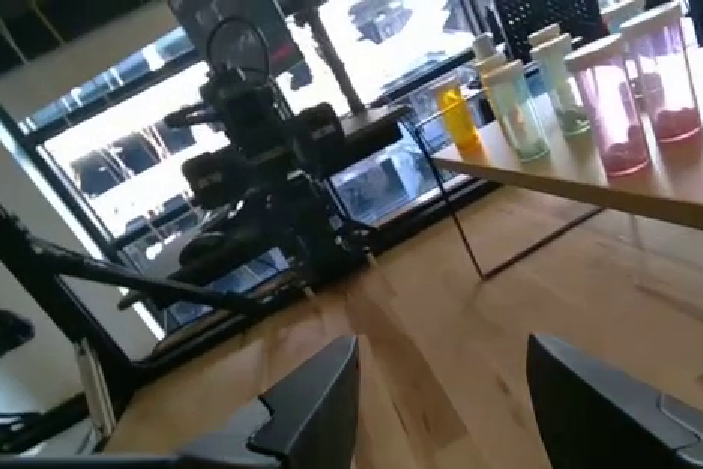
left or right to line up w/ the white cap at (607, 48)?
right
Relative to the claw's center line in the wrist camera, how far up or down is the white cap at (607, 48)? (in m) Use signs: + is down.
-0.072
